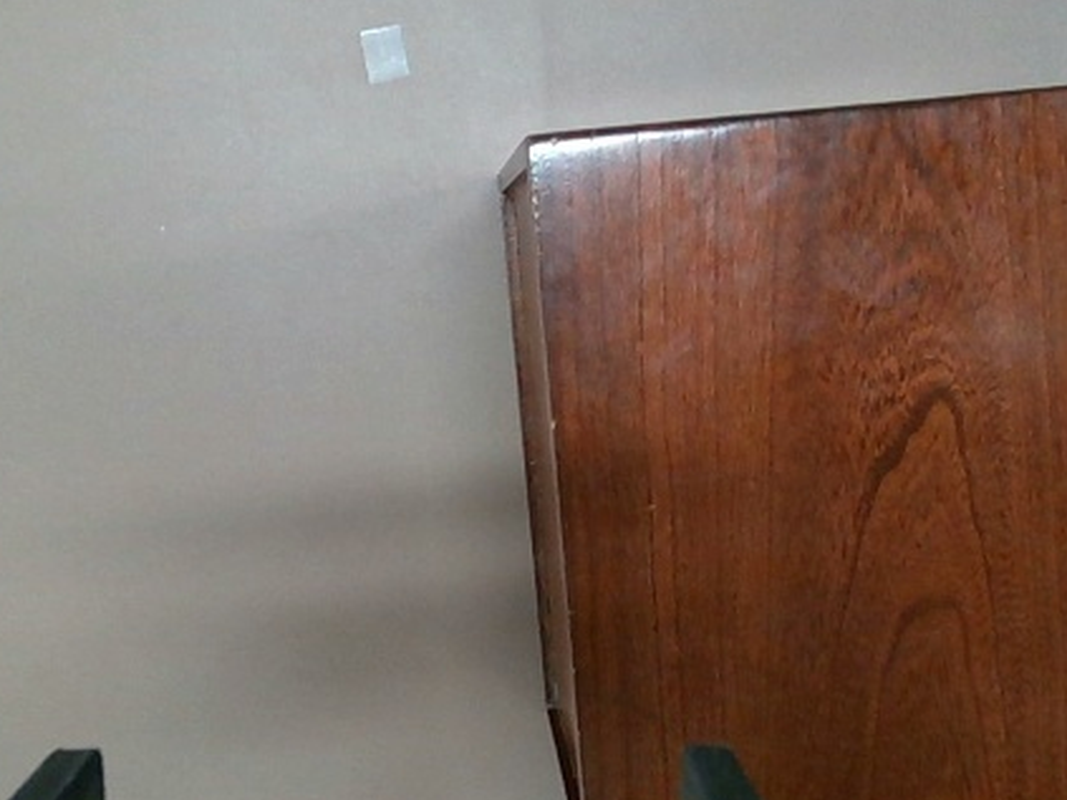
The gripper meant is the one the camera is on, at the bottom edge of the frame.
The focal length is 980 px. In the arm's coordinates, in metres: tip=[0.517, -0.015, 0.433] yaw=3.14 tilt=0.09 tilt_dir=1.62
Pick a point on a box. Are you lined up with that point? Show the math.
Box: at (851, 493)
Where the gripper would land: (434, 378)
Error right in the image ≈ 0.173 m
Error up in the image ≈ -0.019 m
Image right, in the arm's axes = (cos(yaw), sin(yaw)) = (cos(3.14), sin(3.14)) = (-1.000, 0.002)
Image up, in the arm's axes = (-sin(yaw), cos(yaw)) = (-0.002, -1.000)
Move = error right × image right + error up × image up = 0.173 × (-1.000, 0.002) + (-0.019) × (-0.002, -1.000) = (-0.173, 0.019) m
New position = tip + move = (0.517, -0.015) + (-0.173, 0.019) = (0.344, 0.004) m
Distance to move = √((-0.173)² + 0.019²) = 0.174 m
Lined up (within 0.02 m)? 0.174 ≥ 0.02, so no
